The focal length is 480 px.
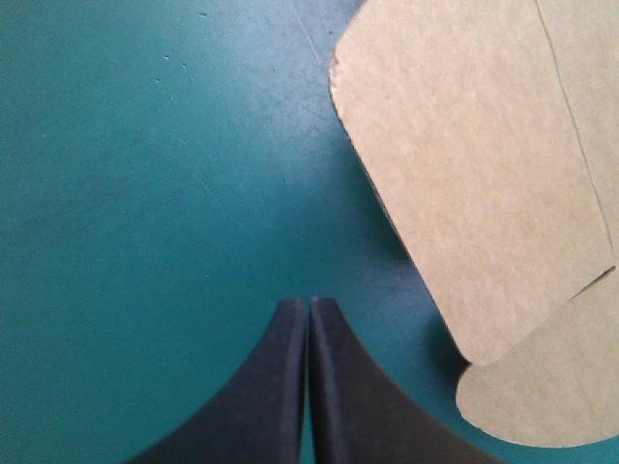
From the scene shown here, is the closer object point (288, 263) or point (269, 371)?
point (269, 371)

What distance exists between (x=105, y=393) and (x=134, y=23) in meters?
0.21

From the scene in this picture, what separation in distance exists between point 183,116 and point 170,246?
7.2 centimetres

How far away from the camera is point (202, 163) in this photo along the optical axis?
0.857 ft

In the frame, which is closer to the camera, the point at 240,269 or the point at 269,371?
the point at 269,371

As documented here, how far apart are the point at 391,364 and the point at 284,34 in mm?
188

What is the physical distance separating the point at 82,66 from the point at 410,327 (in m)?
0.23

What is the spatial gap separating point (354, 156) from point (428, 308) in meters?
0.09

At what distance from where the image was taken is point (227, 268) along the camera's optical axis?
0.27 meters

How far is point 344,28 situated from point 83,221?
177mm

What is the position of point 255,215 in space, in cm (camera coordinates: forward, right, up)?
(26.2, -2.7, -0.4)

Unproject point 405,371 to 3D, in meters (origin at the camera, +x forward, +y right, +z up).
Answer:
(0.264, 0.055, -0.090)

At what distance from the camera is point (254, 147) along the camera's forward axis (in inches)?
10.20

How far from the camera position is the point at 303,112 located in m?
0.26

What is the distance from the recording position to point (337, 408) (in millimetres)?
72

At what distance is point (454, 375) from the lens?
0.26 m

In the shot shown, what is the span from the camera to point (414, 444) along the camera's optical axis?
62 mm

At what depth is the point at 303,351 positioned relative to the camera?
3.80 inches

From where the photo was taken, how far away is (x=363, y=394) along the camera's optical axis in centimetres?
7.6

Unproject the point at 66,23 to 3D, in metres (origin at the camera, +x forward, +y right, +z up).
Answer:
(0.258, -0.128, 0.099)

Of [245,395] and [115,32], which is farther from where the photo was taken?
[115,32]
